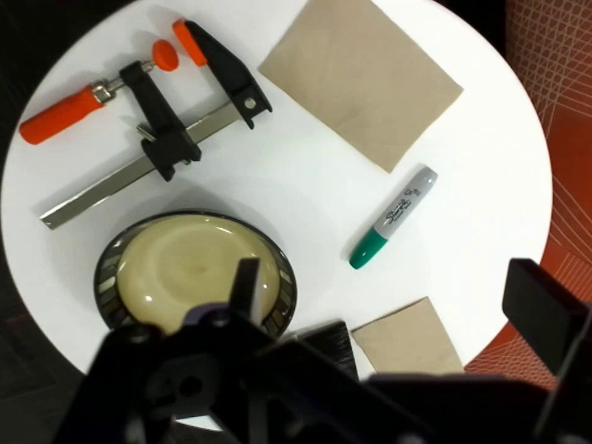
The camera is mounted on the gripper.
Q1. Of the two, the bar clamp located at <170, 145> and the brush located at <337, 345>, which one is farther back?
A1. the brush

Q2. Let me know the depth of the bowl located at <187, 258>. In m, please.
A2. about 0.488 m

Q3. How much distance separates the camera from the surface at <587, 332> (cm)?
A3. about 10.7 cm

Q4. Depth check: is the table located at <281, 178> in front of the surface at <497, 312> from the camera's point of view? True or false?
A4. true

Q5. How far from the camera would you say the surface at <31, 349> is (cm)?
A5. about 154.4 cm

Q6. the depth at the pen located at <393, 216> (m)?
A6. about 0.478 m

